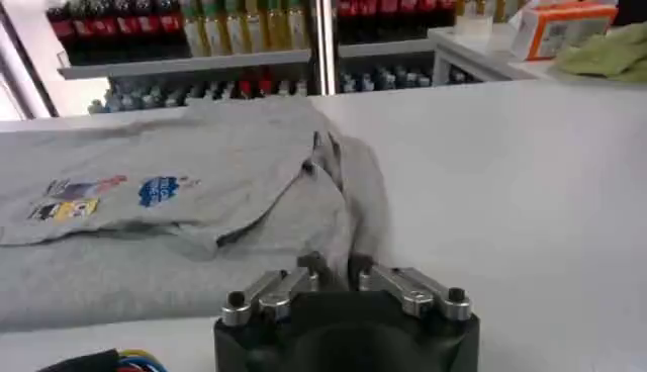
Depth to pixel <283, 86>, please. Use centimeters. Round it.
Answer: About 133 cm.
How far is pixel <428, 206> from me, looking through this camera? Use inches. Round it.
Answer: About 11 in.
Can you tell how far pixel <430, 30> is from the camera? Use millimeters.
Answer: About 1030 mm.
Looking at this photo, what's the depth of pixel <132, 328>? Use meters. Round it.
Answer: About 0.21 m.
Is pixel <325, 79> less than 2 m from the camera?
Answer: Yes.
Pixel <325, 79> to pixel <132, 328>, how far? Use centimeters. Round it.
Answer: About 108 cm.
